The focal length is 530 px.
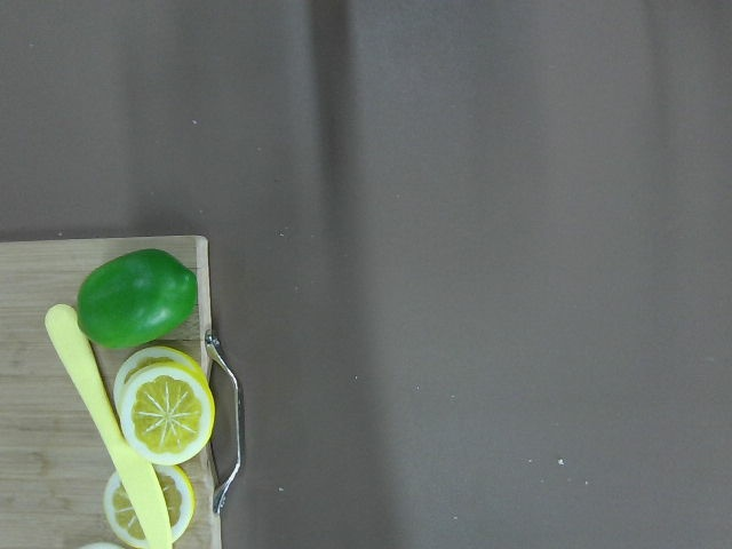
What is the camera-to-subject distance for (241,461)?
344 mm

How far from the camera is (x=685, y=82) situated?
1.023ft

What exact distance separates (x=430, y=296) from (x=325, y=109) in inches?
5.31

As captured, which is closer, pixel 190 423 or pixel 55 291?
pixel 190 423

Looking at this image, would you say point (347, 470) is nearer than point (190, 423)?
No

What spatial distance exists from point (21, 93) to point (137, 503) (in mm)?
278

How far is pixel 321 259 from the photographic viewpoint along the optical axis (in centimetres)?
33.5

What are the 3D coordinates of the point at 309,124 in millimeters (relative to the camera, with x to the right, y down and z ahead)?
(-37, -94, 333)

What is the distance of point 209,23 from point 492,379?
28.7 centimetres

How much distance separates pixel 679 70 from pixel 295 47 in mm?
232

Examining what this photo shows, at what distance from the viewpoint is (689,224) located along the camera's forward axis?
0.314 metres

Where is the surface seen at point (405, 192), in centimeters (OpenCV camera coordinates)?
(2.4, -5.0, 32.9)

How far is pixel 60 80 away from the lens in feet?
1.139

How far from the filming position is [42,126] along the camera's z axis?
349 millimetres

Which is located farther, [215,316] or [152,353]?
[215,316]

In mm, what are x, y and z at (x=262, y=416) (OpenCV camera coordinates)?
(-68, 93, 342)

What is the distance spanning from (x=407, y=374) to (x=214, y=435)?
13.2 centimetres

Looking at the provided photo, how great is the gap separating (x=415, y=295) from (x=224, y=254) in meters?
0.125

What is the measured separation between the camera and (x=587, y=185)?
319mm

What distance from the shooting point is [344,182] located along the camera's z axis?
0.332m

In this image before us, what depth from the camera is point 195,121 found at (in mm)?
340
